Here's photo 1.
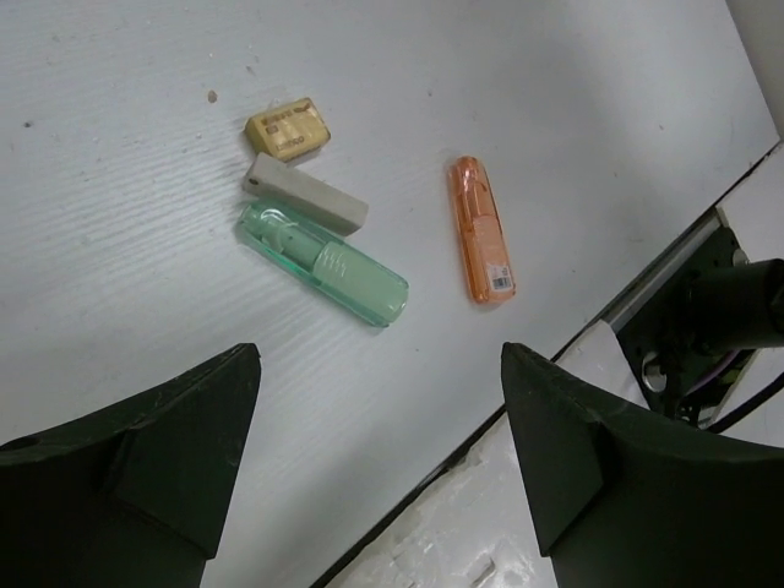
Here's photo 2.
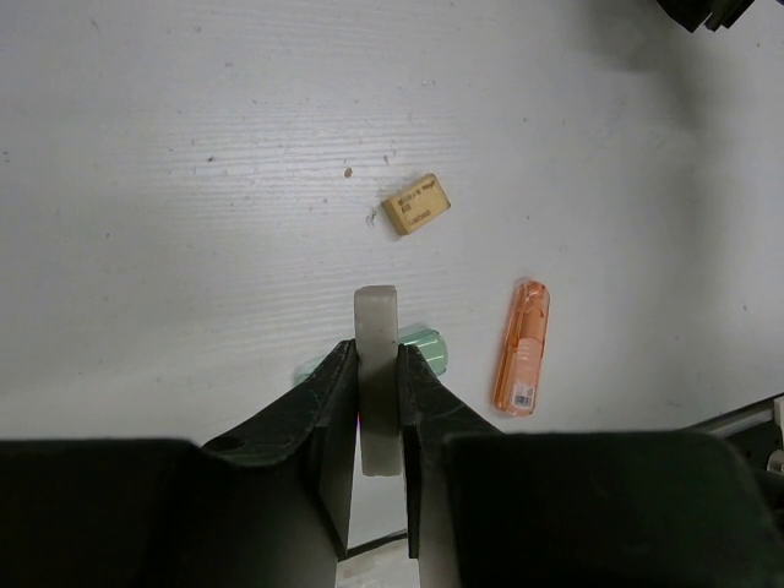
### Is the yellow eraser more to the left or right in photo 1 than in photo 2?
Left

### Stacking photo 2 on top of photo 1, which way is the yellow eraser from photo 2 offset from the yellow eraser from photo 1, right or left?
Right

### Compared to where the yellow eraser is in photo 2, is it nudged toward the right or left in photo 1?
Left

